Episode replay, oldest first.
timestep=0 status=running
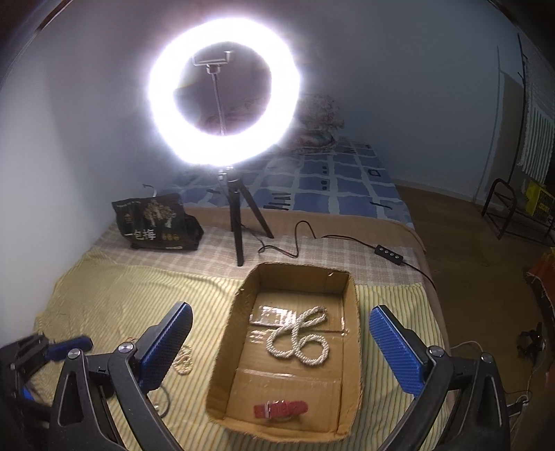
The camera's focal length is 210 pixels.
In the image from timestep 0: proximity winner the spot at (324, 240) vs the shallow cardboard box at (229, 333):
The shallow cardboard box at (229, 333).
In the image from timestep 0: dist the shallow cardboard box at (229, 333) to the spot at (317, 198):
21.0 in.
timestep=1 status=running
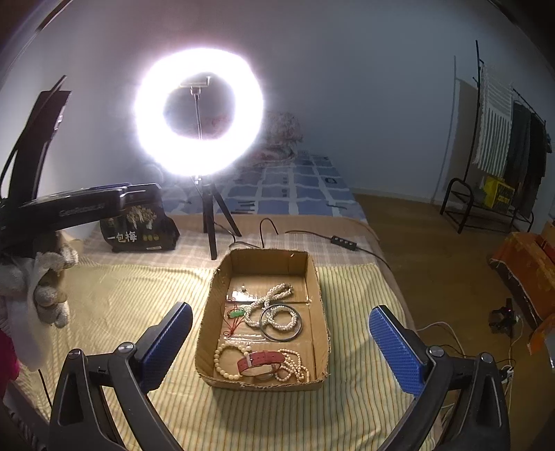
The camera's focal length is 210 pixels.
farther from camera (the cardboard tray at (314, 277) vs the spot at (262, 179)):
The spot at (262, 179).
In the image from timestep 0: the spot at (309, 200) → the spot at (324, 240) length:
8.7 in.
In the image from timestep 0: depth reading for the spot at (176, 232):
18.0 in.
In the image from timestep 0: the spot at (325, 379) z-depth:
10.0 in.
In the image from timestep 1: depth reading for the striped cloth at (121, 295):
14.8 in.
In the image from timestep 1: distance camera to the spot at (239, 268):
17.3 in.
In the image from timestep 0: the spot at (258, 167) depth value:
36.6 in.
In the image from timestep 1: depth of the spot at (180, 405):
8.6 in.
